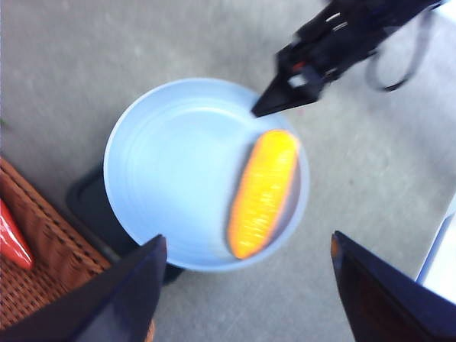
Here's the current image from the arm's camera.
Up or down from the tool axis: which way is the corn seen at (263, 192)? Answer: down
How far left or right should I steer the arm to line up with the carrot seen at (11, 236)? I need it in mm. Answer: left by 236
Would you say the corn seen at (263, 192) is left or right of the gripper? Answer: right
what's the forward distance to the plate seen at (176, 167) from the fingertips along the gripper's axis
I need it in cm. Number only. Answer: 26.1
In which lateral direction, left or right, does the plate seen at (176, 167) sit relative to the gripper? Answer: left
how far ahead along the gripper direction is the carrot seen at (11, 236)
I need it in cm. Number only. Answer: 19.0
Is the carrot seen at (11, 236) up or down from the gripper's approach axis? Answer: down
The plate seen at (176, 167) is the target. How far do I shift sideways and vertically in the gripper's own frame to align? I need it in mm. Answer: left by 85 and down by 76
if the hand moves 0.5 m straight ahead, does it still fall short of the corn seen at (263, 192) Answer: nope
